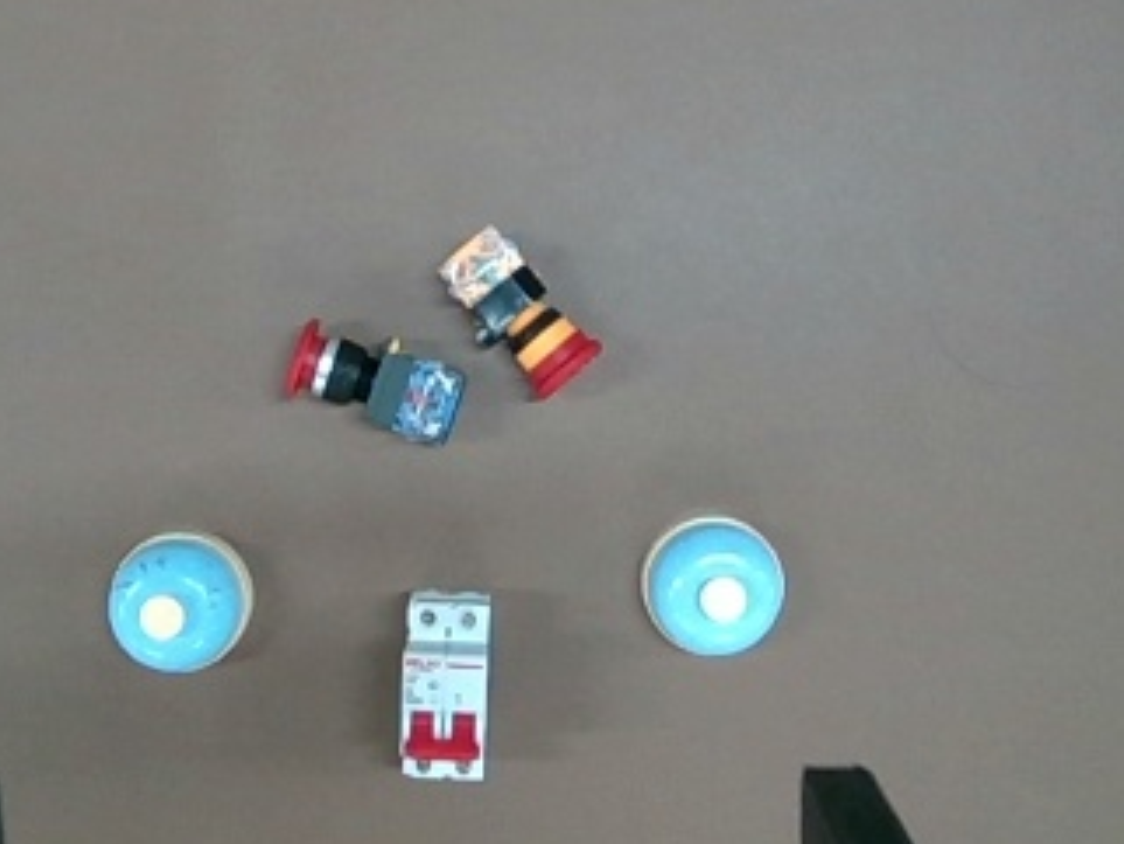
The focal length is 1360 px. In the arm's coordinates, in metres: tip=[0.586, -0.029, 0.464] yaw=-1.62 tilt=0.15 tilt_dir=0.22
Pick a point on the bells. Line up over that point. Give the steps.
Bells: pixel (176, 604)
Going straight down, the gripper lands at: (501, 463)
Error right in the image ~ -0.141 m
Error up in the image ~ -0.056 m
Image right, in the arm's axes = (cos(yaw), sin(yaw)) = (cos(-1.62), sin(-1.62)) = (-0.049, -0.999)
Image up, in the arm's axes = (-sin(yaw), cos(yaw)) = (0.999, -0.049)
Move = error right * image right + error up * image up = -0.141 * (-0.049, -0.999) + (-0.056) * (0.999, -0.049) = (-0.049, 0.144) m
Target = tip + move = (0.586, -0.029) + (-0.049, 0.144) = (0.537, 0.115) m
Length of the move = sqrt((-0.049)**2 + 0.144**2) = 0.152 m
Lined up before moving (within 0.02 m)? 0.152 >= 0.02, so no
